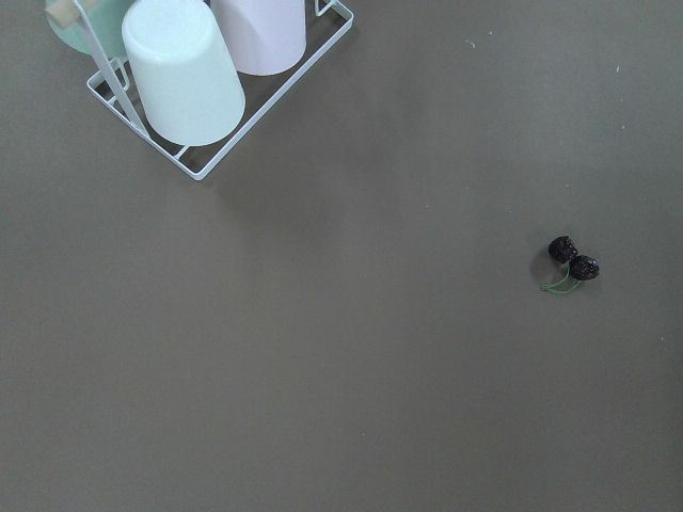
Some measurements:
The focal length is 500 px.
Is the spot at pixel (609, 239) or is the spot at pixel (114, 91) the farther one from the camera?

The spot at pixel (609, 239).

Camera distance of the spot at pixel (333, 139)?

47.6 cm.

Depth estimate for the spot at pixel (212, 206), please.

44.8 cm.

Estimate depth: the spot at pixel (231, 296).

43.4 cm.

